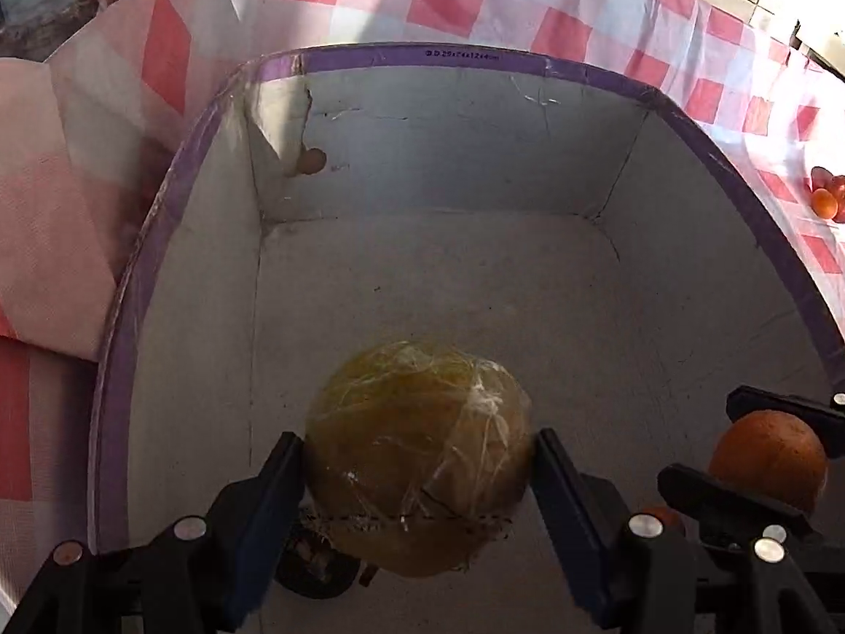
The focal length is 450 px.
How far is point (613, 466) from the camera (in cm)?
21.4
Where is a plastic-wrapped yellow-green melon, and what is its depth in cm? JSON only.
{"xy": [419, 458], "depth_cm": 9.3}
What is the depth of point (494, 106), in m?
0.234
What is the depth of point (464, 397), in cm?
10.0
